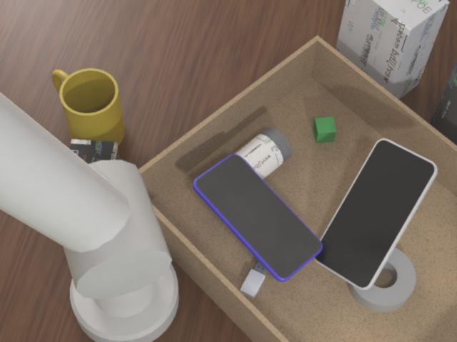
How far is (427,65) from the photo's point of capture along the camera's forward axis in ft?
3.343

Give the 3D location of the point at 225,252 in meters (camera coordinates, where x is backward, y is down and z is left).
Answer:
(-0.874, 0.091, 0.004)

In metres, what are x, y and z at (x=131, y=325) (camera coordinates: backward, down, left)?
(-0.796, 0.156, 0.099)

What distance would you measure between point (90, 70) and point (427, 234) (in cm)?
42.7

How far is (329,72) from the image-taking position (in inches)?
37.85

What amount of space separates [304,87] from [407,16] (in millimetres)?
179

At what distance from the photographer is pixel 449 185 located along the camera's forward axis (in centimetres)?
91.4

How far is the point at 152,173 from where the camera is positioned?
860mm

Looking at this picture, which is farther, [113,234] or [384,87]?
[384,87]

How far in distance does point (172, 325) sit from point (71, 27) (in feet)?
1.423

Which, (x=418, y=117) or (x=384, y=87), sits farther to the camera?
(x=384, y=87)

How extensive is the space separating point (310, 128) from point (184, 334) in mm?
299

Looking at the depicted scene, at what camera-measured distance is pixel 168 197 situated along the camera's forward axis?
0.908 meters

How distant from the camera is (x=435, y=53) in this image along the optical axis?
3.376 ft

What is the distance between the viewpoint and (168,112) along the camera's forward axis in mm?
972

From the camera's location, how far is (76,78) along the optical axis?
0.903 metres

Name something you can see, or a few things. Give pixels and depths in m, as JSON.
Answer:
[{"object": "mug", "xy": [89, 99], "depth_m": 0.945}, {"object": "USB stick", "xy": [253, 281], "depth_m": 0.849}]
